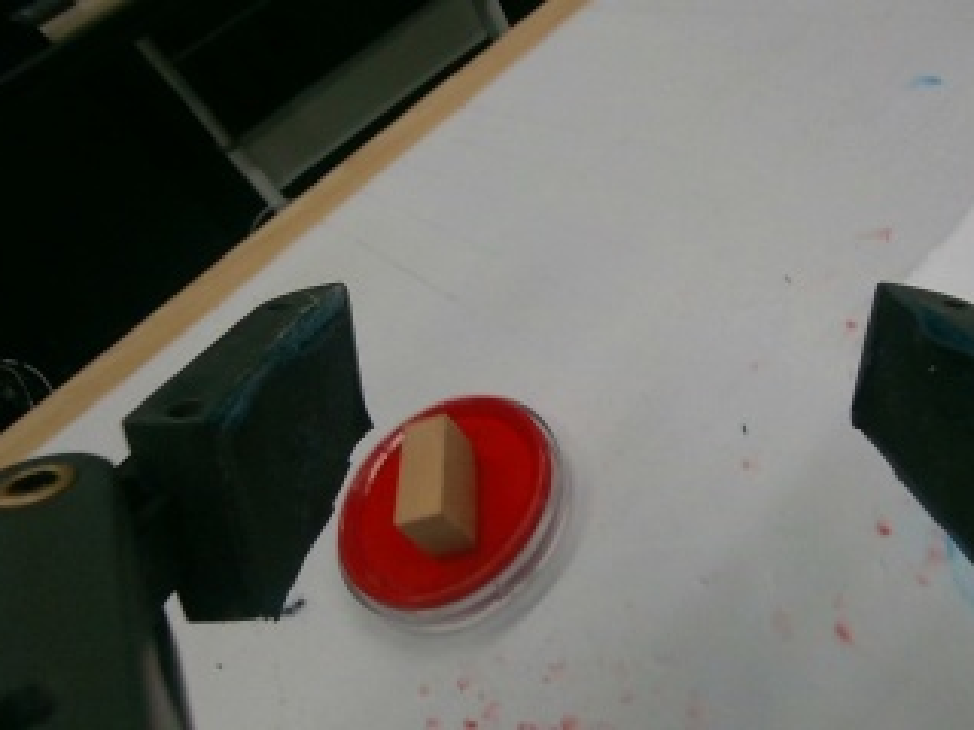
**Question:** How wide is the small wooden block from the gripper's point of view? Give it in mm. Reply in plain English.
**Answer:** Something like 23 millimetres.

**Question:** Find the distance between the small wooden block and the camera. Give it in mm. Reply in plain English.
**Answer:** Maybe 181 millimetres.

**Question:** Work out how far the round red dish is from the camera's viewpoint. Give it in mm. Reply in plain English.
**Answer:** Roughly 196 millimetres.

